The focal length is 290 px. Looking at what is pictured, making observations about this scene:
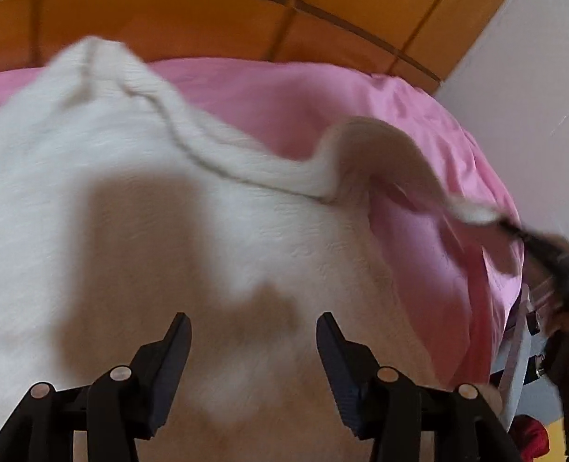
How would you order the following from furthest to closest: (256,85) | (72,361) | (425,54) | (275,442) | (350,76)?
(425,54) → (350,76) → (256,85) → (275,442) → (72,361)

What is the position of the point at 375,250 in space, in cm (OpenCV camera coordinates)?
(8.9, 1.8, 26.9)

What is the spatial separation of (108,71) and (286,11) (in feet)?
1.081

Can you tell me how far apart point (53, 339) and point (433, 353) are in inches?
12.55

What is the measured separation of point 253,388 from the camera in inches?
5.91

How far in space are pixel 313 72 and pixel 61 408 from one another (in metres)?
0.549

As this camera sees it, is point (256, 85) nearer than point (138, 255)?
No

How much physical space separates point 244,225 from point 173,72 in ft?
0.890

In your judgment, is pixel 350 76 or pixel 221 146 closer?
pixel 221 146

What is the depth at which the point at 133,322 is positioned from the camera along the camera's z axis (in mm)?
136

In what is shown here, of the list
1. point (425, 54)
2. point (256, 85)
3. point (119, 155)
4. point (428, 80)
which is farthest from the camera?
point (428, 80)

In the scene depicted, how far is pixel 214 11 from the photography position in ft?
1.074

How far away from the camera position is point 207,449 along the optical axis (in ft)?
0.384

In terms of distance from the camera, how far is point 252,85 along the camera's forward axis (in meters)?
0.376

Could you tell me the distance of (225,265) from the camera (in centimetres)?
19.1

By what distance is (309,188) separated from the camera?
26.1cm

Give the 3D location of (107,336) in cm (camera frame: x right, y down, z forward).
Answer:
(-9.3, 5.5, 12.3)

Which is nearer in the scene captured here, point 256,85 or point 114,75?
point 114,75

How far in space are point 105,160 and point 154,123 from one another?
0.069 metres

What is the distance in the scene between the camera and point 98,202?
16.0cm

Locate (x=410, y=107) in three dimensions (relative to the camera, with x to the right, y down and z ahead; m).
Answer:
(0.318, -0.306, 0.619)

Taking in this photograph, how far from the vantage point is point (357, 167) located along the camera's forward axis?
0.903 feet

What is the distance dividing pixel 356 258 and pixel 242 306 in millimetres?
119
